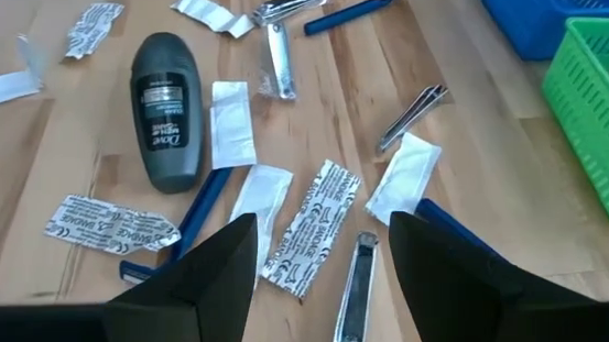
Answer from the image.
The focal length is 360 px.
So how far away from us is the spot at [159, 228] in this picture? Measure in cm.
20.0 cm or so.
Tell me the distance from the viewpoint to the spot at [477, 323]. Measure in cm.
6.6 cm, roughly.
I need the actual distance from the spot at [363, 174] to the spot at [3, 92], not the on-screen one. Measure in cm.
Estimated: 27.5 cm.
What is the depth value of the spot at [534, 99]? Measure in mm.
I'd say 292 mm.
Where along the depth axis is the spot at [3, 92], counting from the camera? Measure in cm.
The spot at [3, 92] sits about 26.0 cm away.
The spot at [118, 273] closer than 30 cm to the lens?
Yes
